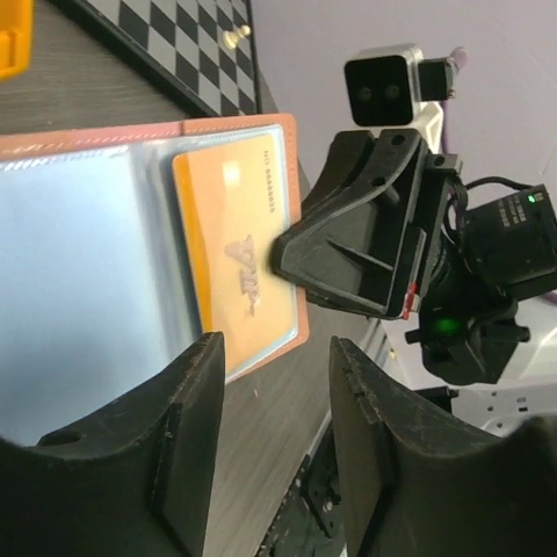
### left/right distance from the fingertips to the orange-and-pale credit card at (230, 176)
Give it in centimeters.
left 1.6

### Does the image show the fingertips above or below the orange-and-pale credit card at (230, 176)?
below

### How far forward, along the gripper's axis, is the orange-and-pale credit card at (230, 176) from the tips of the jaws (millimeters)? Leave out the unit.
65

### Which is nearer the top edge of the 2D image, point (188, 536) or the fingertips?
the fingertips

